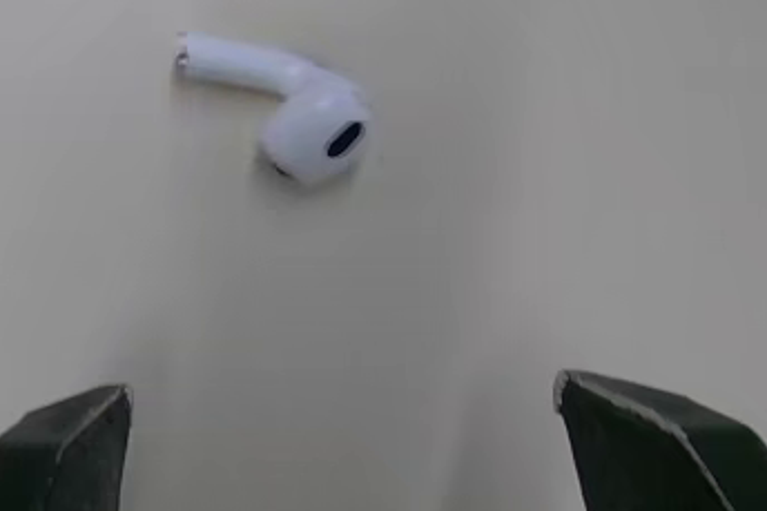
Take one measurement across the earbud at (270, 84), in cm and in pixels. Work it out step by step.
Actual size ≈ 2.6 cm
Edges: (223, 38), (352, 164)
Apparent size = √((352 − 223)² + (164 − 38)²) = 180 px
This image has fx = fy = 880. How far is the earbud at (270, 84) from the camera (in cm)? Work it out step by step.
Distance = focal length × actual size / apparent size = 880 × 2.6 / 180 = 12.7 cm
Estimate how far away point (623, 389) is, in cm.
9.4
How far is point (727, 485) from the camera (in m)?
0.069
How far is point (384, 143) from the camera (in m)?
0.130
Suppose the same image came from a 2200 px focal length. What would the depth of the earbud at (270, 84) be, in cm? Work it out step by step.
Distance = focal length × actual size / apparent size = 2200 × 2.6 / 180 = 31.8 cm
